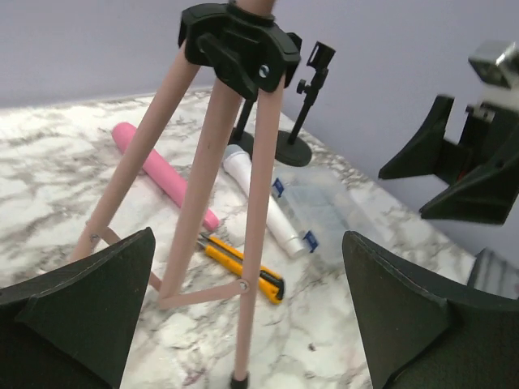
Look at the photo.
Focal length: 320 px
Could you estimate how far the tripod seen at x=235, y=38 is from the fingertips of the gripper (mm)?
96 millimeters.
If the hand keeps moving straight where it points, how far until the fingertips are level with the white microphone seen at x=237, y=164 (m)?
Approx. 0.317 meters.
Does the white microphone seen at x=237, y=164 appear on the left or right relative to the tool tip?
Left.
